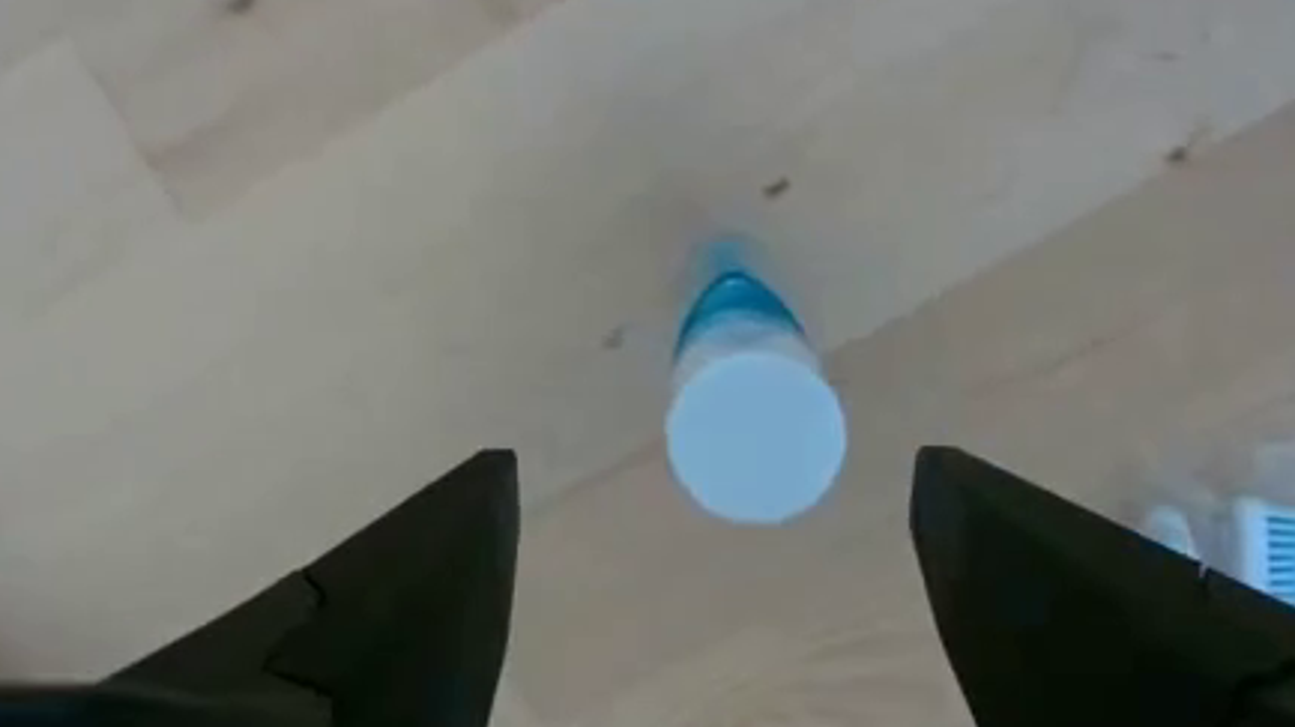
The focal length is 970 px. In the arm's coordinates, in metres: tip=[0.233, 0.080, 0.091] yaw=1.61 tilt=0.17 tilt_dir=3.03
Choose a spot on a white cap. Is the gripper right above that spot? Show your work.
White cap: at (755, 423)
Spot straight below the gripper: (691, 419)
Error right in the picture ≈ 0.009 m
Error up in the picture ≈ 0.000 m
Picture right, in the arm's axes = (cos(yaw), sin(yaw)) = (cos(1.61), sin(1.61)) = (-0.039, 0.999)
Picture up, in the arm's axes = (-sin(yaw), cos(yaw)) = (-0.999, -0.039)
Move = error right × picture right + error up × picture up = 0.009 × (-0.039, 0.999) + 0.000 × (-0.999, -0.039) = (0.000, 0.009) m
Goal = tip + move = (0.233, 0.080) + (0.000, 0.009) = (0.233, 0.089) m
Length of the move = √(0.000² + 0.009²) = 0.009 m
Lined up (within 0.02 m)? 0.009 < 0.02, so yes
